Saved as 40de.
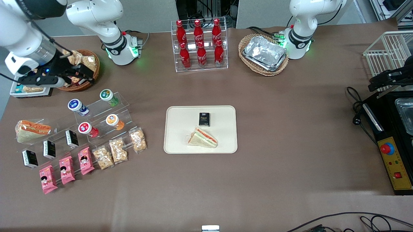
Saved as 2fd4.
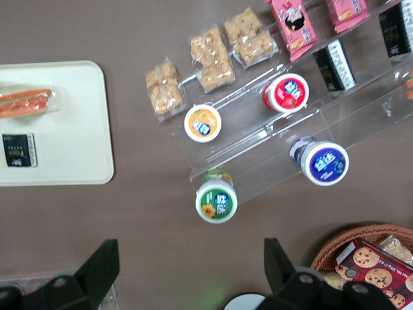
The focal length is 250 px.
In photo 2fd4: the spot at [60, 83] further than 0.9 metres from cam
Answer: no
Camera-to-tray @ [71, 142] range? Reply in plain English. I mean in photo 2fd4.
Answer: It's roughly 0.556 metres from the lens.
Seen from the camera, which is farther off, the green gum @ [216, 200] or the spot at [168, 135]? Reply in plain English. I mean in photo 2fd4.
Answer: The spot at [168, 135] is more distant.
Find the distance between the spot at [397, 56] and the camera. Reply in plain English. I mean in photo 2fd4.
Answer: About 0.390 metres.
